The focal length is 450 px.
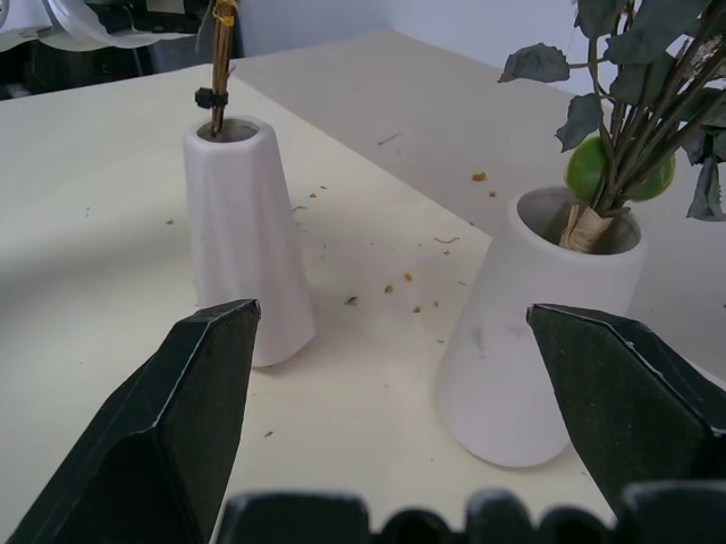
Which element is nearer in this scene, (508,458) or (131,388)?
(131,388)

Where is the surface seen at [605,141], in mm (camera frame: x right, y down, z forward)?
(96, -51, 171)

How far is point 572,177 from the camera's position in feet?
0.611

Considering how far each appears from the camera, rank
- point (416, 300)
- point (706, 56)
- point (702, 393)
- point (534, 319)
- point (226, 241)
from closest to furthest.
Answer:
point (702, 393), point (534, 319), point (706, 56), point (226, 241), point (416, 300)

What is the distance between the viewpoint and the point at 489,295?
7.99 inches

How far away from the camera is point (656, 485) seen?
6.5 cm

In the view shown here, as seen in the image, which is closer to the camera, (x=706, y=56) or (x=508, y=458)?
(x=706, y=56)

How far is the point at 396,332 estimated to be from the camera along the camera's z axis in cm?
32.7

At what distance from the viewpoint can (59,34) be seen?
9.43 inches

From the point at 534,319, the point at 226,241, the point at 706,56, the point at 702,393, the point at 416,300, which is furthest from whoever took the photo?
the point at 416,300

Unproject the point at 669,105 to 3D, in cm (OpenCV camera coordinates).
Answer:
(11.2, -6.0, 15.8)

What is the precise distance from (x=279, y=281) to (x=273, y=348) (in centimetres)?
4.7

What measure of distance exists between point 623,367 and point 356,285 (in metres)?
0.293

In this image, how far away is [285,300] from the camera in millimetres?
268

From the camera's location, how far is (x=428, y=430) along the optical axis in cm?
26.8

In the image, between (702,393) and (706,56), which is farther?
(706,56)

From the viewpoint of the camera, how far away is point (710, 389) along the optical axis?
63mm

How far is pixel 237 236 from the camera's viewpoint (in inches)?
9.17

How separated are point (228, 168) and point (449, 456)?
0.198 metres

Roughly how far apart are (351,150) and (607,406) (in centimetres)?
48.9

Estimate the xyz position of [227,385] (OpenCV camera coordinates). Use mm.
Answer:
(-24, 21, 81)

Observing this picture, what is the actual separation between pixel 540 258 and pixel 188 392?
0.505 feet
